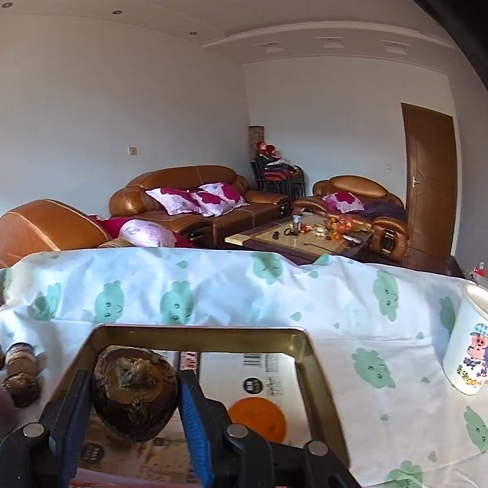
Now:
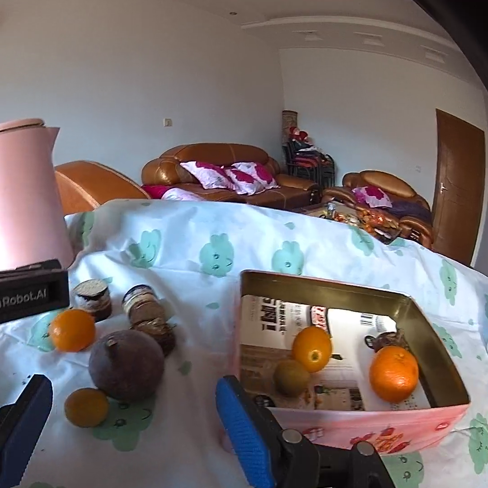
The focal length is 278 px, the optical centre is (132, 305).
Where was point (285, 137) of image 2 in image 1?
[253, 152]
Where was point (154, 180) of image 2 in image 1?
[121, 210]
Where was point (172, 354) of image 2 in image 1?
[33, 405]
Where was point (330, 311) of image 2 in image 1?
[204, 355]
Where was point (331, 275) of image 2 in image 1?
[228, 311]
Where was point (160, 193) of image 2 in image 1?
[118, 226]
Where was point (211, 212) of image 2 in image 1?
[107, 260]
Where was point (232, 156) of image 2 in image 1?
[199, 178]
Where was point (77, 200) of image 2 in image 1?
[35, 241]
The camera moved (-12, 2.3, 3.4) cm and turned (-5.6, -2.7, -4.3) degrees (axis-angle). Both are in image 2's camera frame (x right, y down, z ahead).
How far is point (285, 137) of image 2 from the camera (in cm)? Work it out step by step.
In image 1: (253, 152)
Lens distortion: too large to triangulate
Depth ≈ 331.1 cm
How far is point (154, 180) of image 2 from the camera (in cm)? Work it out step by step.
In image 1: (121, 210)
Lens distortion: too large to triangulate
Depth ≈ 241.7 cm
